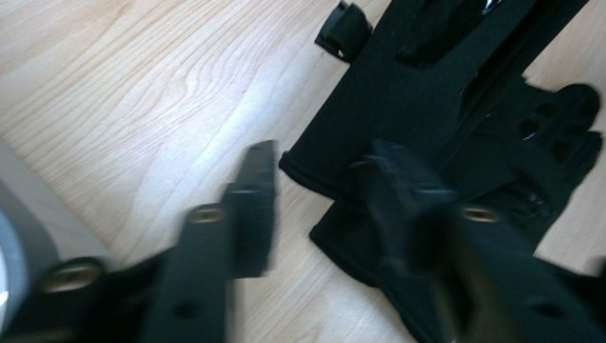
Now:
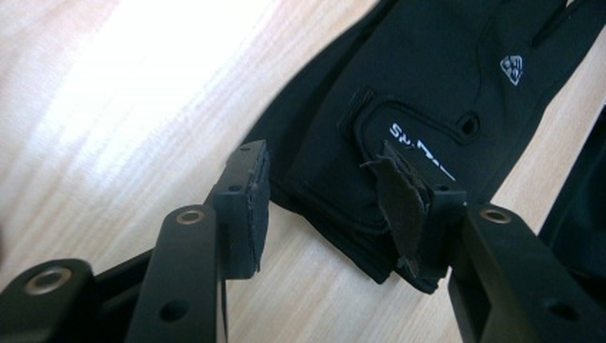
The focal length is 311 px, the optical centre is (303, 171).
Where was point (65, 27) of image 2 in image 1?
[194, 127]
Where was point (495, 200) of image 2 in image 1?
hidden
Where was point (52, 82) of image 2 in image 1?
[181, 167]
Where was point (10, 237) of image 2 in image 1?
hidden
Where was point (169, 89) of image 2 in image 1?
hidden
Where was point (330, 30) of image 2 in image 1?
hidden
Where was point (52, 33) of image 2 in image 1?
[185, 131]
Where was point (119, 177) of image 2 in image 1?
hidden
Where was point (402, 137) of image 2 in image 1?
hidden
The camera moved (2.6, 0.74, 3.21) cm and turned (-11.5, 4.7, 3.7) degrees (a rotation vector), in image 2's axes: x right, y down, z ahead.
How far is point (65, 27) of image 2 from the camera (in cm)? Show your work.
Same point in image 1: (194, 127)
Lens distortion: small
Corrected for the turn = (194, 127) rotated by (11.5, -4.7, -3.7) degrees = (153, 67)
Shift in x = 153 − 65 = 88 px
Pixels from centre = 153 − 303 = -150 px
Depth = (focal length × move right − pixels from centre × move ahead) / shift = (311 × 2.6 − (-150) × 3.21) / 88 = (808.6 − (-481.5)) / 88 = 1290.1 / 88 = 14.7 cm
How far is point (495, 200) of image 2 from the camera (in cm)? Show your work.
Same point in image 1: hidden, so can't triangulate
Estimated depth ≈ 17.0 cm
